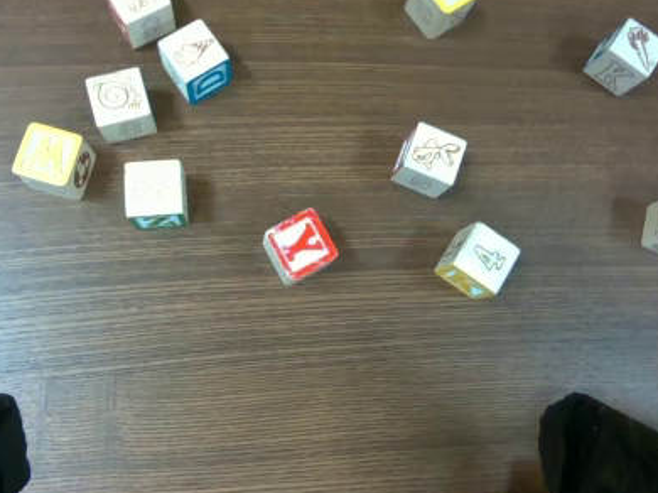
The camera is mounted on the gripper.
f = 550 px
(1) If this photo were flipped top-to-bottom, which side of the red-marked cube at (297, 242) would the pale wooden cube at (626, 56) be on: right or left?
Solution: right
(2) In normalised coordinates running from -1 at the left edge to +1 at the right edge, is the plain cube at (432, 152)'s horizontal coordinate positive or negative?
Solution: positive
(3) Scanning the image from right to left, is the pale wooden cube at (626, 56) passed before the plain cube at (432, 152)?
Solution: yes
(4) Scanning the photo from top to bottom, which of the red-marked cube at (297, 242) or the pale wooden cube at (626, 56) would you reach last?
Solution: the red-marked cube
